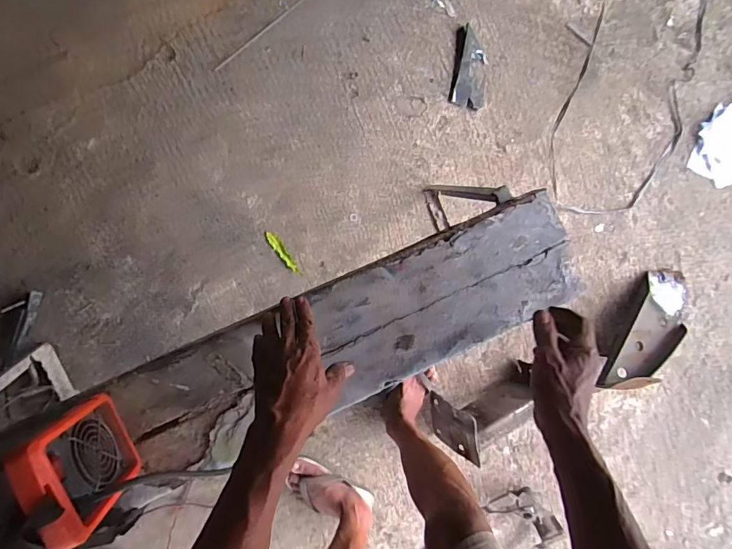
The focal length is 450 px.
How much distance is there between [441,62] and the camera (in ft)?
3.423

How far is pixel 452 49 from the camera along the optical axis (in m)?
1.042

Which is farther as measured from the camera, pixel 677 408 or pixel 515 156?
pixel 677 408

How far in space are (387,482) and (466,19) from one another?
113.4 cm

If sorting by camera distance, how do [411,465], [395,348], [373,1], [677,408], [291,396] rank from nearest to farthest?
[291,396] < [395,348] < [411,465] < [373,1] < [677,408]

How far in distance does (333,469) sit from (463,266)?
2.349 feet

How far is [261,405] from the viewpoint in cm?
45.5

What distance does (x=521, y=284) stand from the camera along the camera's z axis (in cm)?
62.1

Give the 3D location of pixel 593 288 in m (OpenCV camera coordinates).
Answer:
(0.577, 0.037, 1.137)

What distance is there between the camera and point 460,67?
1.044m

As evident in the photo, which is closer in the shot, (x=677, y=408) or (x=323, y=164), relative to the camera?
(x=323, y=164)

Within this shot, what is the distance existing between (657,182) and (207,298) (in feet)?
3.700

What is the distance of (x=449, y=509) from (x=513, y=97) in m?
0.907

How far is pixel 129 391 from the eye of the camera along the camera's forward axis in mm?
550

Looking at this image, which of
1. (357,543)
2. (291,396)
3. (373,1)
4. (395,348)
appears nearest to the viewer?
(291,396)

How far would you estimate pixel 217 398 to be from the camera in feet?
1.861

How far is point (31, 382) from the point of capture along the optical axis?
915 millimetres

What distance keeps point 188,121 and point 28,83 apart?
0.335m

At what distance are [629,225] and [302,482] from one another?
101.7cm

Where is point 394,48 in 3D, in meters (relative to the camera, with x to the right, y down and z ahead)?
(0.066, -0.518, 1.031)

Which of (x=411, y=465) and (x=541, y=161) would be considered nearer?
(x=411, y=465)

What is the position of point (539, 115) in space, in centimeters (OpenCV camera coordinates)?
(41.7, -38.2, 108.1)

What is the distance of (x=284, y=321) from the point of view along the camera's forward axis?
21.14 inches
